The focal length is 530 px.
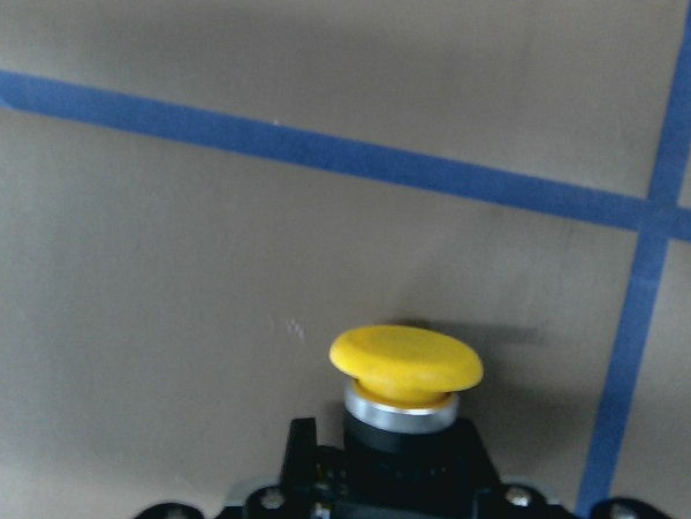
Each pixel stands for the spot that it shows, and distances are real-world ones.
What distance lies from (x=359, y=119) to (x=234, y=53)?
0.041 meters

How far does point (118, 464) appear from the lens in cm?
16.3

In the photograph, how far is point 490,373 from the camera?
0.165m

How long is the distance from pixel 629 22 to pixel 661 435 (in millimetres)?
128

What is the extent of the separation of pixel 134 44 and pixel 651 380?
18.6cm

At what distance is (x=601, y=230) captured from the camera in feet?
0.530

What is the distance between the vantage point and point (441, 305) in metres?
0.162

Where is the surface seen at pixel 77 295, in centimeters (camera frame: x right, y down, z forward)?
(-7.9, 1.1, 15.7)

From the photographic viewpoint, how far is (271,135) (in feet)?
0.507

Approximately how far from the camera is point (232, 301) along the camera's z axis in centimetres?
15.9

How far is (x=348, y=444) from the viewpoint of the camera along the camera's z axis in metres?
0.142

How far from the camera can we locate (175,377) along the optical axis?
0.528ft

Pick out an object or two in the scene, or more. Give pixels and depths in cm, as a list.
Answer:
- yellow cap (407,363): 13.5 cm

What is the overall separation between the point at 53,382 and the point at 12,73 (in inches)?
3.55

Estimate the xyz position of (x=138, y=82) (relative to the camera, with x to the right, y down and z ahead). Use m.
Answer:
(-0.059, -0.051, 0.152)
